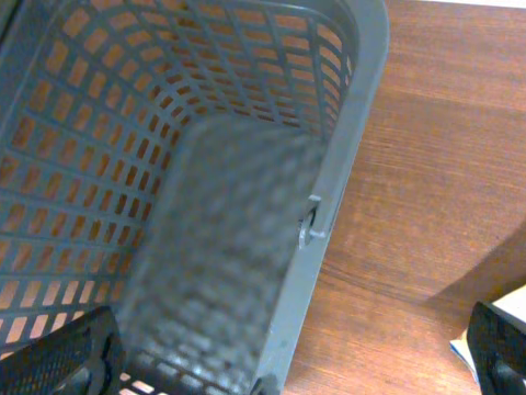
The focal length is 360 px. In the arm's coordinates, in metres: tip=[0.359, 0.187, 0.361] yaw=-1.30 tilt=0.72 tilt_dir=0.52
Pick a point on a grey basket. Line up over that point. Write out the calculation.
Grey basket: at (157, 116)
Spot straight below the gripper: (356, 293)
Gap right in the image ≈ -0.241 m
Gap up in the image ≈ 0.219 m
Image right, in the arm's axes = (cos(yaw), sin(yaw)) = (cos(-1.30), sin(-1.30)) = (0.267, -0.964)
Image up, in the arm's axes = (-sin(yaw), cos(yaw)) = (0.964, 0.267)
Move = gap right * image right + gap up * image up = -0.241 * (0.267, -0.964) + 0.219 * (0.964, 0.267) = (0.147, 0.291) m
Target = tip + move = (0.359, 0.187) + (0.147, 0.291) = (0.506, 0.478) m
Distance to move = sqrt(0.147^2 + 0.291^2) = 0.326 m
Lined up before moving (within 0.02 m)? 0.326 >= 0.02, so no
